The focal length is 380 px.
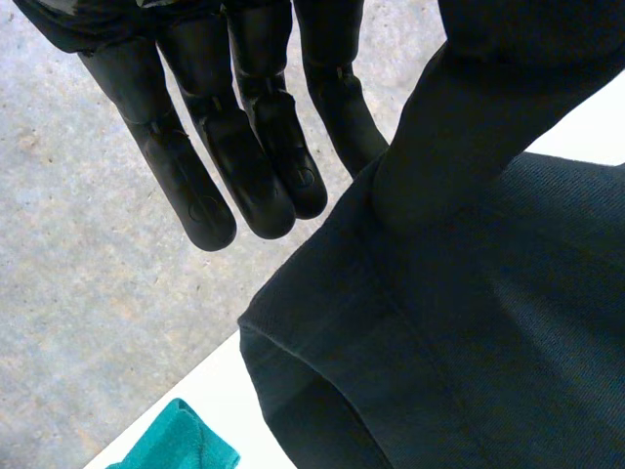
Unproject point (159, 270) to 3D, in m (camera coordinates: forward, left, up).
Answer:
(0.597, 0.240, -0.051)

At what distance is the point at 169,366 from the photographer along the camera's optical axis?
613 millimetres

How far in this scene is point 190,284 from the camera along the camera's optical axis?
2.025 ft

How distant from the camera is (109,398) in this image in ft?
1.908

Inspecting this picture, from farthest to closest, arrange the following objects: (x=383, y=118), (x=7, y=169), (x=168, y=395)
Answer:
(x=383, y=118) > (x=168, y=395) > (x=7, y=169)

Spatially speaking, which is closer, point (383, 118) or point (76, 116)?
point (76, 116)

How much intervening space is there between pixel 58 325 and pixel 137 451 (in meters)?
0.265

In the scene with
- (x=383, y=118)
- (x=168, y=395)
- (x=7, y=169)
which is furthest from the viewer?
(x=383, y=118)

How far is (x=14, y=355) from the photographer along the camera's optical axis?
53.0 cm

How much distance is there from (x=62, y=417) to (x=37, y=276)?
21.3cm

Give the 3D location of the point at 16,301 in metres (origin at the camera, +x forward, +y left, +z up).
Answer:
(0.526, 0.412, -0.088)

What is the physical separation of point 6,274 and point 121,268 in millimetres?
142

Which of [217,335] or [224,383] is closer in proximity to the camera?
[224,383]

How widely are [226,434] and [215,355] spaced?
0.215 meters

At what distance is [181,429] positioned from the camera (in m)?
0.410

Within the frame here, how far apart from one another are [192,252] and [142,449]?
0.980 ft

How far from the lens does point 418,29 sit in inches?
29.57

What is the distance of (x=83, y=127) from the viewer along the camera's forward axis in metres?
0.543

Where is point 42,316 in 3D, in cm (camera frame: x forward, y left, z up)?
(54.0, 38.5, -11.1)

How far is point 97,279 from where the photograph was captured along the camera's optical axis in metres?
0.564

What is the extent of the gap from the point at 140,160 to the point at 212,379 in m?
0.341

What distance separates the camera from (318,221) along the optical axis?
0.700m

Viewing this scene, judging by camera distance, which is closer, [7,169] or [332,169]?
[7,169]
